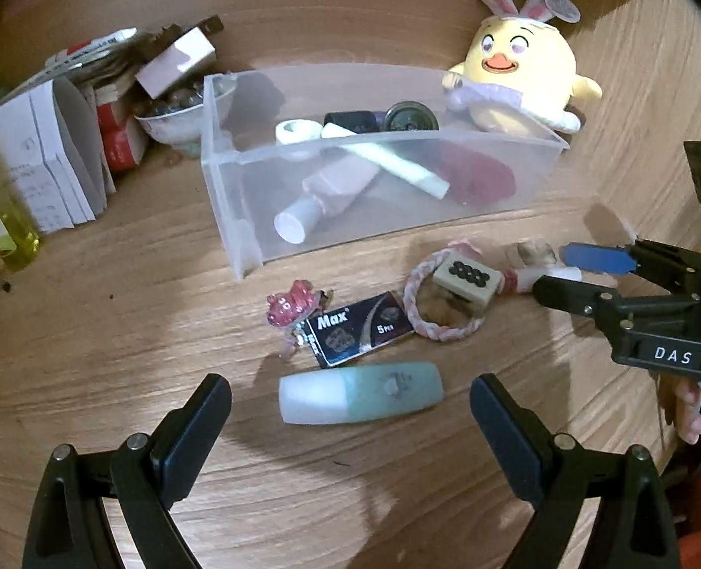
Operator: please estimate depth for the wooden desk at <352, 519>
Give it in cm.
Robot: Depth: 10.0 centimeters.
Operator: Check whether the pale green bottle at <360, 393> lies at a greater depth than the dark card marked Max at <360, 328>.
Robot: No
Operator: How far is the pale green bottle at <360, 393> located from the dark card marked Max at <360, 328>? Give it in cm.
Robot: Somewhere around 3.6 centimeters.
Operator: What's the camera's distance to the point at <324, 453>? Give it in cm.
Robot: 11.7 centimeters.
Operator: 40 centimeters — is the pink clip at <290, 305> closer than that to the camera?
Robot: Yes
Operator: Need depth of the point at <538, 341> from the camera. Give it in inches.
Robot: The camera is 6.3 inches from the point at <538, 341>.
